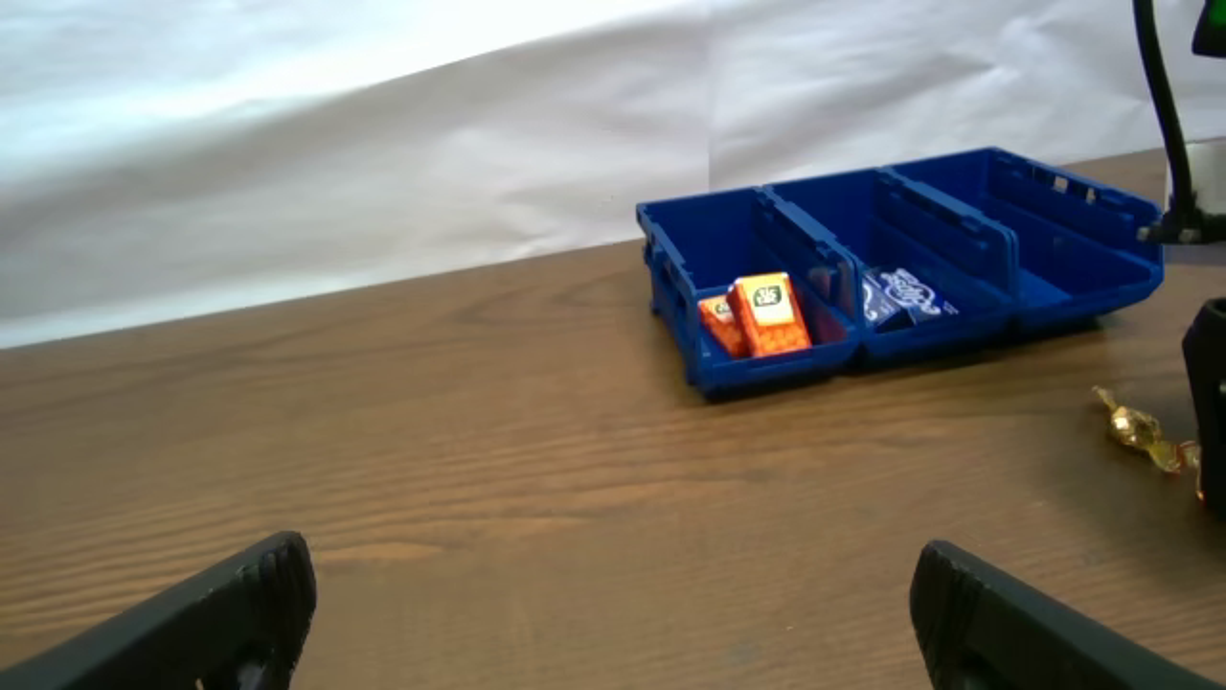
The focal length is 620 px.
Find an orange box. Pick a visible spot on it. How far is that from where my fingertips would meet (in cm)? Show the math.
Where the fingertips would meet: pixel (601, 577), depth: about 9.6 cm
Orange box: pixel (763, 303), depth: about 39.5 cm
Forward = object depth - fingertip depth = 39.5 - 9.6 = 29.9 cm
Right of the fingertips: about 10.4 cm
Down from the fingertips: about -6.3 cm
Total distance = sqrt(forward^2 + right^2 + down^2) = sqrt(29.9^2 + 10.4^2 + (-6.3)^2) = 32.3 cm
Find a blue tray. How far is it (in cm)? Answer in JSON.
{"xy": [1002, 229], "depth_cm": 37.0}
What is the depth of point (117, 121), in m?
0.506
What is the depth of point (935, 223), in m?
0.424
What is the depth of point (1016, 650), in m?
0.067
